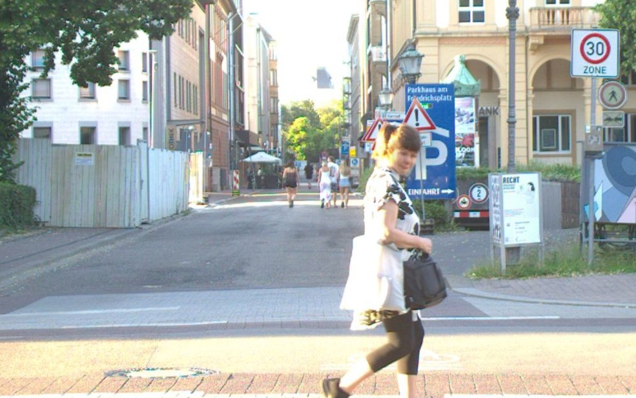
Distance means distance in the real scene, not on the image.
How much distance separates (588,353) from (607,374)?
1.22 metres

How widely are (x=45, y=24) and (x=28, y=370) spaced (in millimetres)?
32443

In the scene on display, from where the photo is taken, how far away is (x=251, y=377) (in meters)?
14.9

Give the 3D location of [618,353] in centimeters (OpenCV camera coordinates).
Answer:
(219, 112, 1612)

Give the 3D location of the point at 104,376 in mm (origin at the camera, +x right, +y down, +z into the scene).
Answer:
(-1448, 1195, 15023)

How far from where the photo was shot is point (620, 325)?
19193 millimetres

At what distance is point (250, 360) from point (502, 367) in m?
1.84

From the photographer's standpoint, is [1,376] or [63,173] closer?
[1,376]

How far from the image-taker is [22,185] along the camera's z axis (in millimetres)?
48078

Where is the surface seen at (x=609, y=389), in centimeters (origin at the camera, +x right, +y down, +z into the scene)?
(187, 121, 1421)

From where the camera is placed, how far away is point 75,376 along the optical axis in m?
15.1

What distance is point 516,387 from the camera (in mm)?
14275

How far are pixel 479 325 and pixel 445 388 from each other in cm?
488

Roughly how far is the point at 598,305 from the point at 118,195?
3249cm

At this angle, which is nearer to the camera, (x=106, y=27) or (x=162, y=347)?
(x=162, y=347)

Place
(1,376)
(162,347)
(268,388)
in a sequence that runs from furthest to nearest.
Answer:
(162,347)
(1,376)
(268,388)

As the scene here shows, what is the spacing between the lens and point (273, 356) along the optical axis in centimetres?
1616

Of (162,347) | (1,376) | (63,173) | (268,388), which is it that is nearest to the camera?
(268,388)

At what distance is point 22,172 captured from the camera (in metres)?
51.4

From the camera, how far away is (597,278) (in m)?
26.0

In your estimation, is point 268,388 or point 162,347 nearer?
point 268,388

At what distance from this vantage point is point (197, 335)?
60.4ft

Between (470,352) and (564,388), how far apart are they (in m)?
2.04
